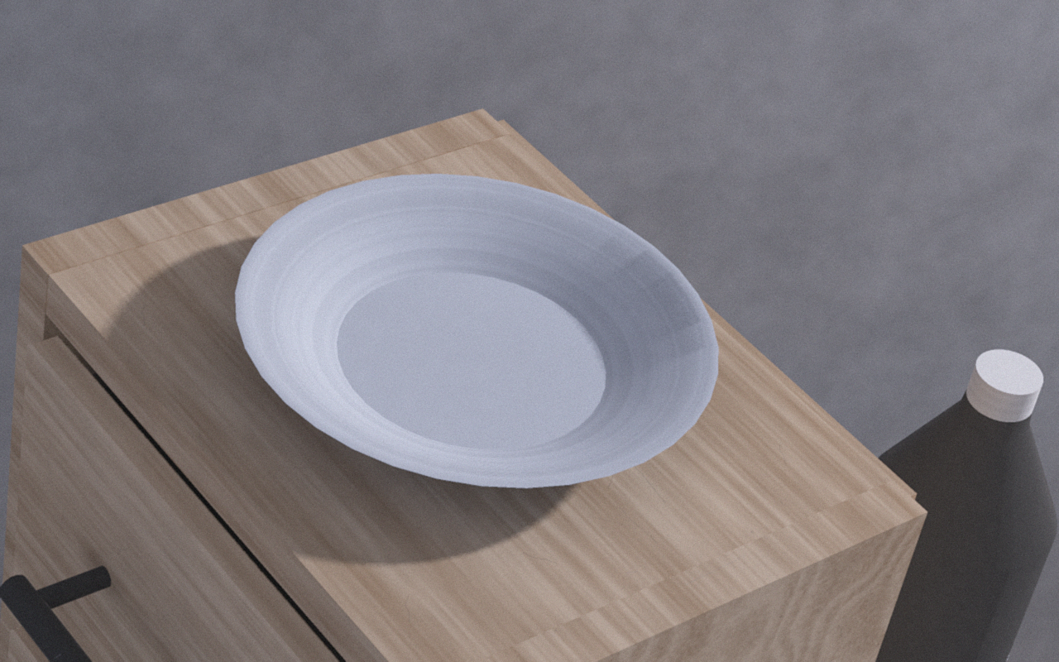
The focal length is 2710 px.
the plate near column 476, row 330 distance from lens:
931 mm
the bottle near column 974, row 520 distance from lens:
1187 mm
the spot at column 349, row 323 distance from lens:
923 mm
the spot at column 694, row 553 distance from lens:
868 mm
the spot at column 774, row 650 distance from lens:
893 mm
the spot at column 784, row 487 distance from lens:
900 mm
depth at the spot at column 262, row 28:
1362 mm
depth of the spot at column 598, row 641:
830 mm
